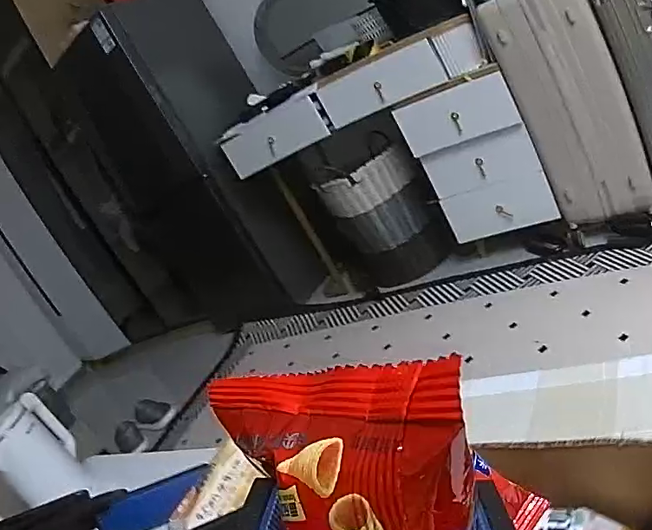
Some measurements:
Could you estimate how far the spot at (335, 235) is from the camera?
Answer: Around 2.22 m
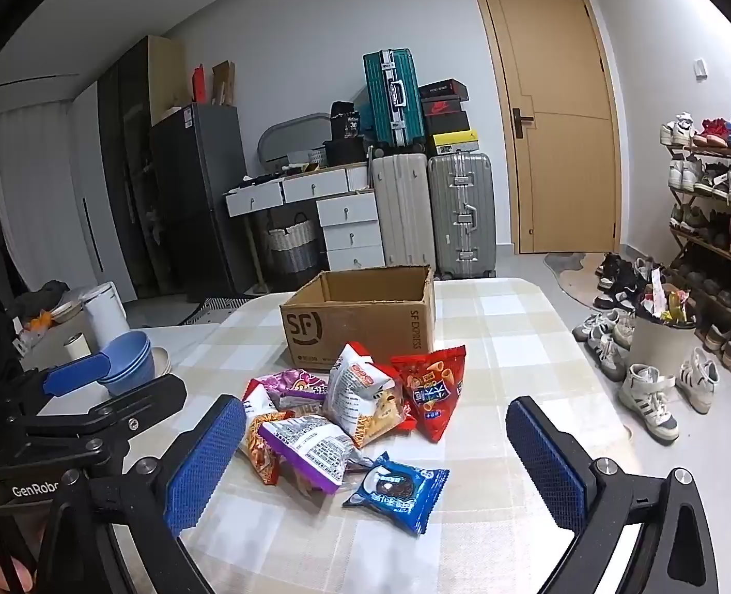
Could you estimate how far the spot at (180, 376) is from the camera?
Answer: Around 0.53 m
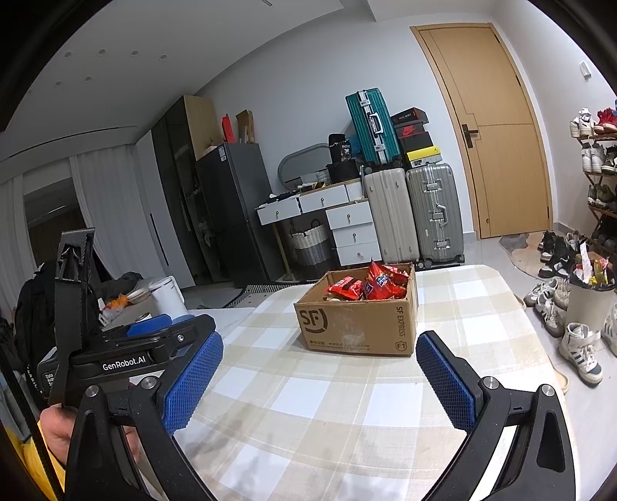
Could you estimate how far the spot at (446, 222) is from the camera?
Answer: Around 1.63 m
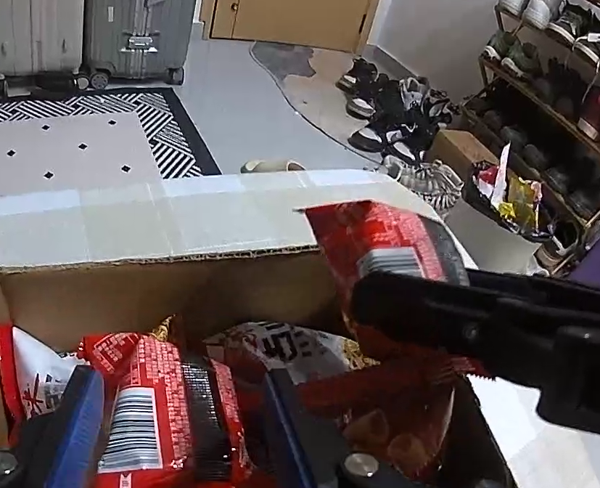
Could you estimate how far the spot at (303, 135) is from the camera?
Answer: Around 1.81 m
